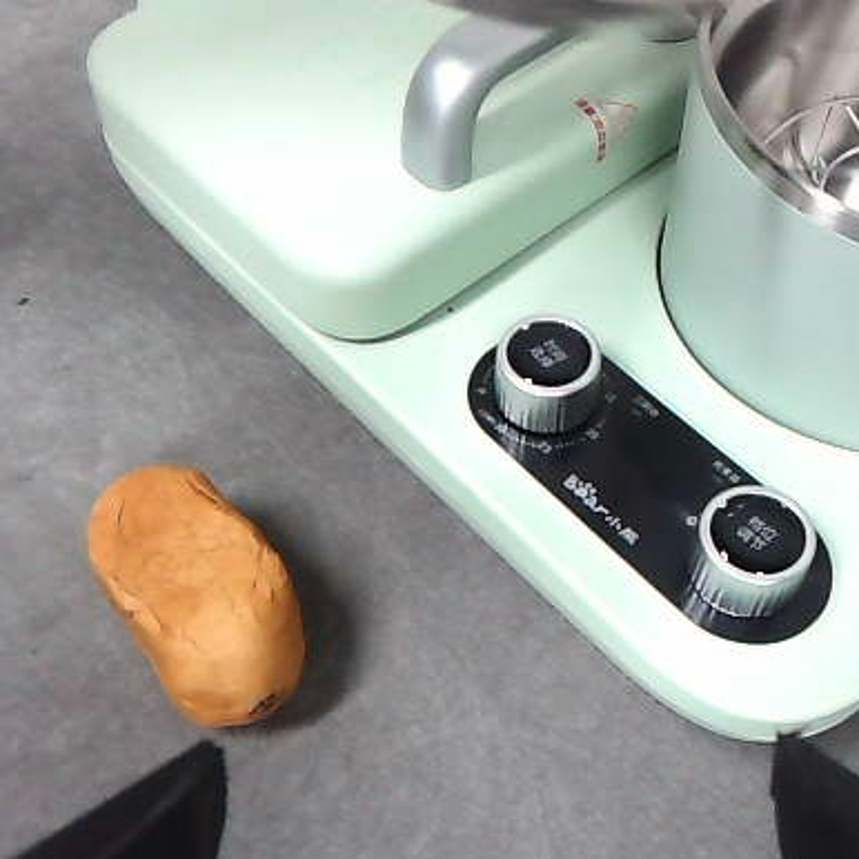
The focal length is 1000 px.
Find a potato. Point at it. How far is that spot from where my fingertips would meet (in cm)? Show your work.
Where the fingertips would meet: pixel (506, 771), depth ~ 12.3 cm
Potato: pixel (192, 573), depth ~ 30.7 cm
Forward = object depth - fingertip depth = 30.7 - 12.3 = 18.4 cm
Right of the fingertips ~ -9.4 cm
Down from the fingertips ~ -1.7 cm
Straight-line distance = sqrt(forward**2 + right**2 + down**2) = sqrt(18.4**2 + (-9.4)**2 + (-1.7)**2) = 20.7 cm
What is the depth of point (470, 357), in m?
0.337
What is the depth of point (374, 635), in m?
0.346
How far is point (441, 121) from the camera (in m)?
0.310
